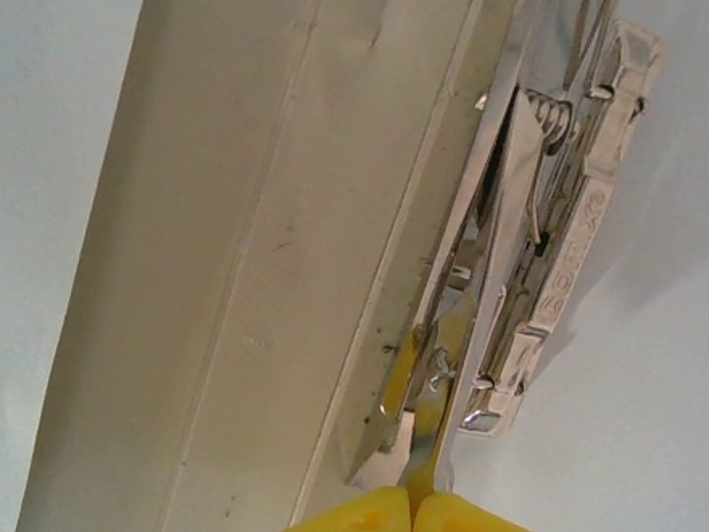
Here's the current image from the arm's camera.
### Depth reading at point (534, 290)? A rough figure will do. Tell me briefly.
About 10 centimeters.

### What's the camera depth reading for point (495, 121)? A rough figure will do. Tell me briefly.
9 centimeters or so.

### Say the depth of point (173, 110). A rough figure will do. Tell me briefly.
Approximately 8 centimeters.

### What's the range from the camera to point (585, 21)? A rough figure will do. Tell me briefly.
Somewhere near 9 centimeters.

